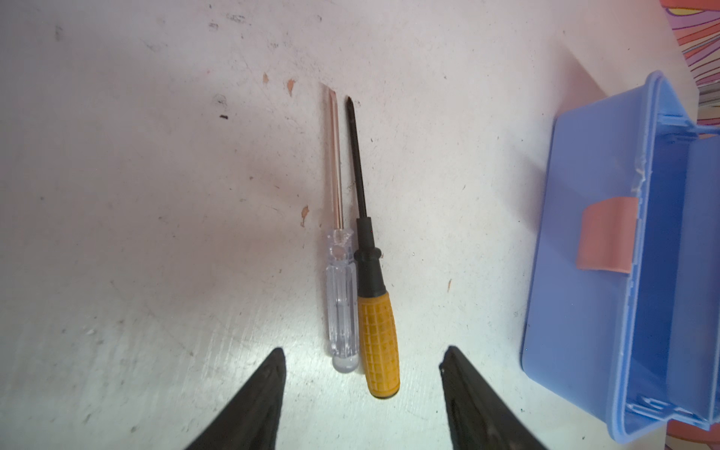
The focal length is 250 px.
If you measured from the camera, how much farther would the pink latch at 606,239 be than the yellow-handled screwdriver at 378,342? Depth difference is 3.6cm.
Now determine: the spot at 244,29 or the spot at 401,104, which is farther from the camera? The spot at 401,104 sits farther back.
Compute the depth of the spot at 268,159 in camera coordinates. Its depth is about 12.9cm.
